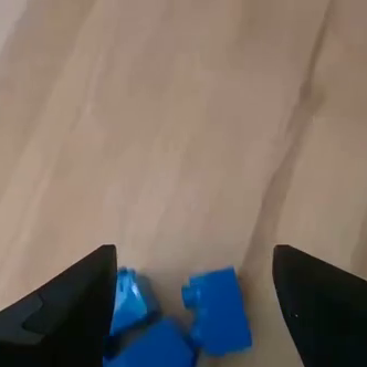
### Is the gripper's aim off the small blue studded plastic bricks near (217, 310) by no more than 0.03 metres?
No.

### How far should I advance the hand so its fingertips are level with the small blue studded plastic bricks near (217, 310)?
3.0 centimetres from the fingertips.

